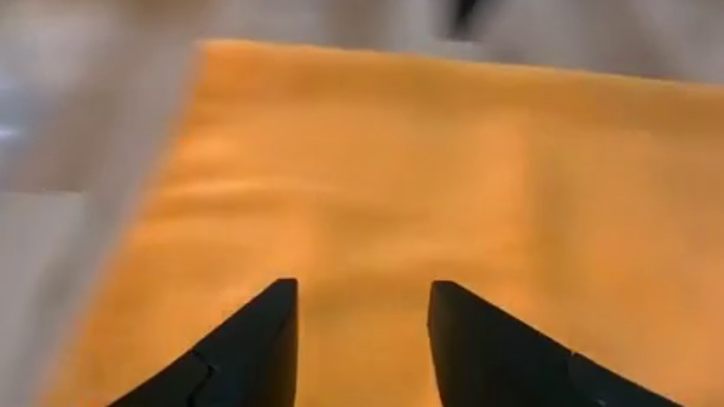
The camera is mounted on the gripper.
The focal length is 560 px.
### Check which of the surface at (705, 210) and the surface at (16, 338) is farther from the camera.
surface at (705, 210)

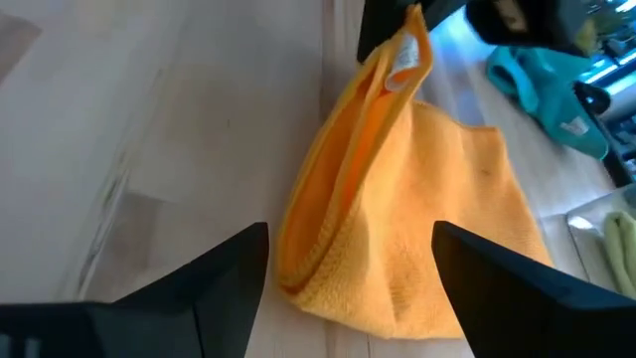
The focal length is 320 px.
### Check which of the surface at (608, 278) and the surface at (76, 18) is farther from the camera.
surface at (608, 278)

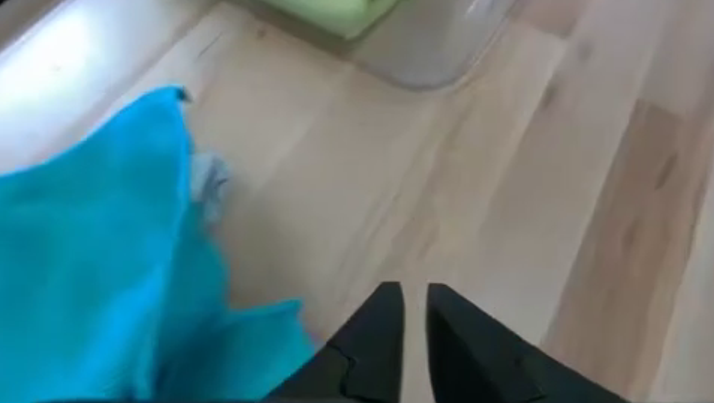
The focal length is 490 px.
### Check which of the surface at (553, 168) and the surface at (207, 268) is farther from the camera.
surface at (553, 168)

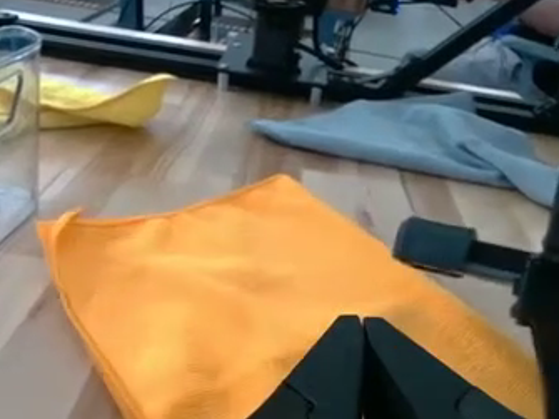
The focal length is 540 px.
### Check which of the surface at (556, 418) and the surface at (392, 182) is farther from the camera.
surface at (392, 182)

